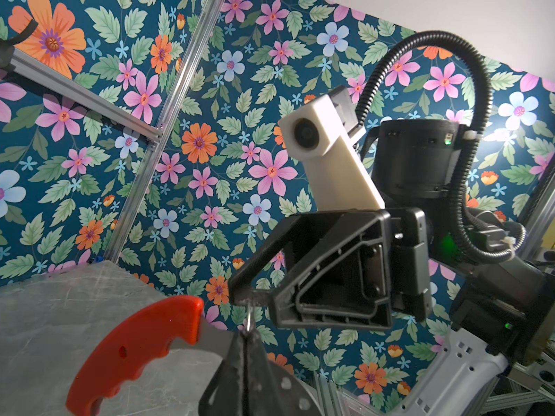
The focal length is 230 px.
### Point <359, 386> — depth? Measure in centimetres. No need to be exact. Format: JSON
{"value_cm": 71}

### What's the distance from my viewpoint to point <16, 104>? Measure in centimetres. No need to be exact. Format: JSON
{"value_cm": 33}

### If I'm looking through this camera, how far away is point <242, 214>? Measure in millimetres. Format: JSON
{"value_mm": 709}

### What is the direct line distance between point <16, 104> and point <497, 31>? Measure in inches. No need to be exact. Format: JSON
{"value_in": 43}

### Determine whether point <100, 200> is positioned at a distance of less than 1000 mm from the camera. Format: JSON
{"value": true}

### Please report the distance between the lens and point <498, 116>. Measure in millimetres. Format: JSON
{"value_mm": 693}

